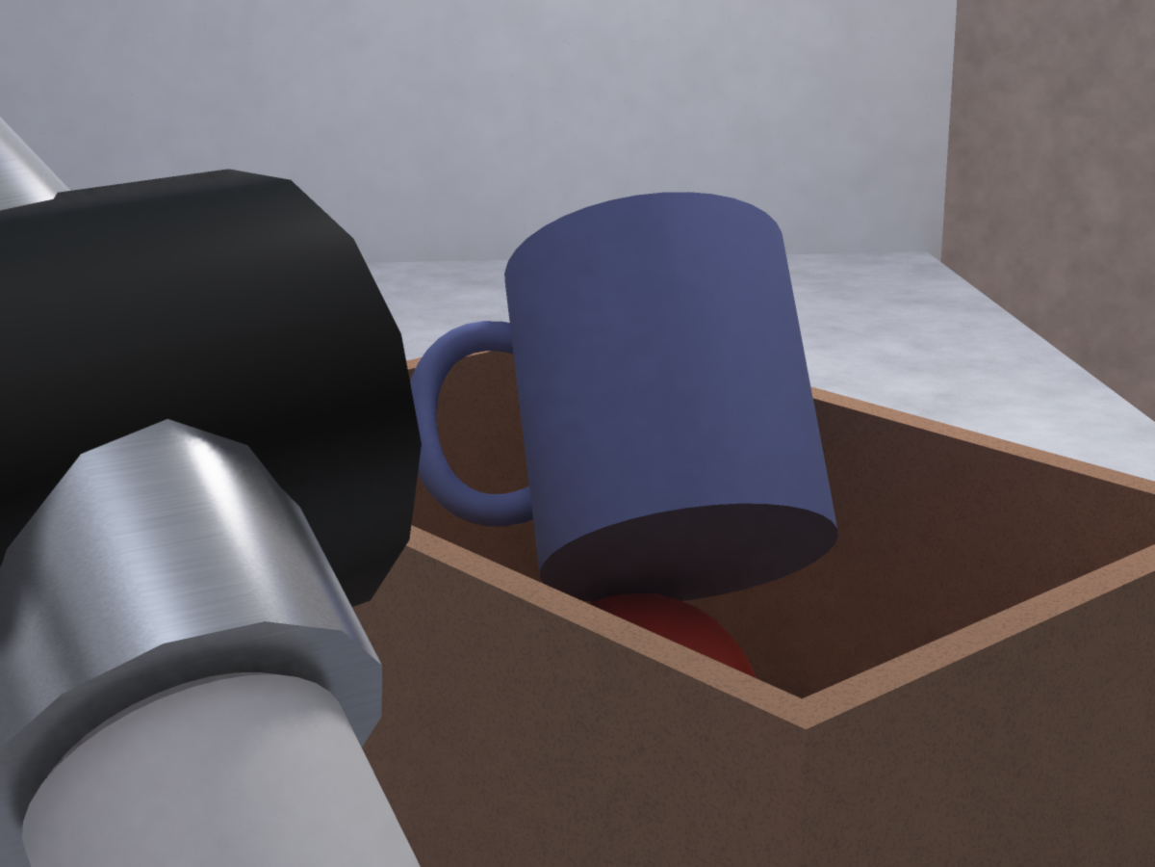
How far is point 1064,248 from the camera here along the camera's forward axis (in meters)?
2.871

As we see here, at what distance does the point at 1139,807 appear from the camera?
0.490 m

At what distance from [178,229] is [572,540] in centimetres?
22.6

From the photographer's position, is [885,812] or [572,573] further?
[572,573]

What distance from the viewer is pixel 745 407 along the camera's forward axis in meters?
0.512

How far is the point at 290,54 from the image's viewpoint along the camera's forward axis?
53.08 inches

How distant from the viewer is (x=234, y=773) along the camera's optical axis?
0.818 ft

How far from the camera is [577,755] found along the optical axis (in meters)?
0.444

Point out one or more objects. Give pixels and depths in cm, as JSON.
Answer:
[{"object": "mug", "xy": [651, 402], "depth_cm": 50.9}]

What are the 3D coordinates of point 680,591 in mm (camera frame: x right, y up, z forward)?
(33, -51, 570)

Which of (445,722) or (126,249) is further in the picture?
(445,722)

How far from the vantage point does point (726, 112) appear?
54.73 inches

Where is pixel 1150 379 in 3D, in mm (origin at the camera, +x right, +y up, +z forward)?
(923, 88, 2860)

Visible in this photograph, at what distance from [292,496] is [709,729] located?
5.56 inches

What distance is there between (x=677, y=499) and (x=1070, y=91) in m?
2.484

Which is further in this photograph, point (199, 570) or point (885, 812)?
point (885, 812)

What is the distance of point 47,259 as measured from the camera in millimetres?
286

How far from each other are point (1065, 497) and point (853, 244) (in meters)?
0.904
